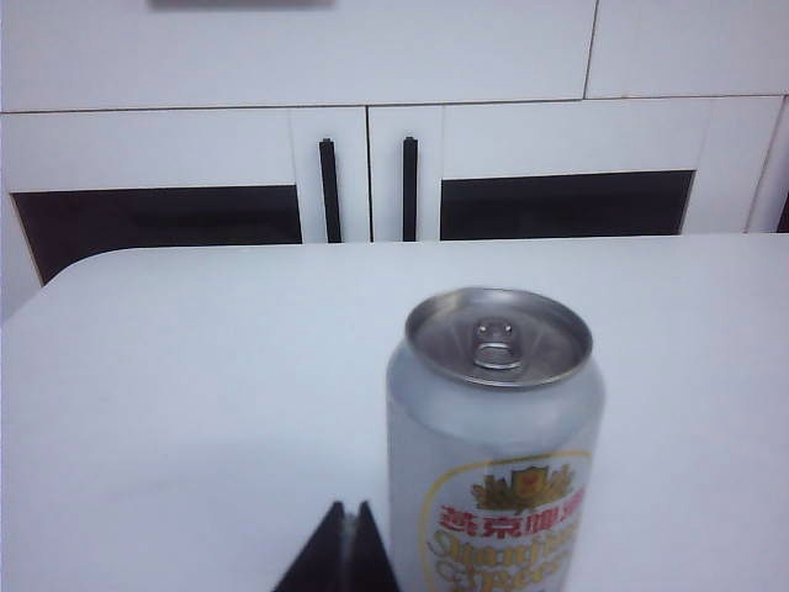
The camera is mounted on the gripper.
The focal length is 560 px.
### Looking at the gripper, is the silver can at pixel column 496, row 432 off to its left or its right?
Should be right.

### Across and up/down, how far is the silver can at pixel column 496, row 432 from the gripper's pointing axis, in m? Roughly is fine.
Move 0.03 meters right and 0.03 meters down.

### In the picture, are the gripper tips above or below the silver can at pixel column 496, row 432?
The gripper tips appear below the silver can at pixel column 496, row 432 in the picture.

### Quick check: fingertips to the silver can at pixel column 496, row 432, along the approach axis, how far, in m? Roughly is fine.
Approx. 0.05 meters.

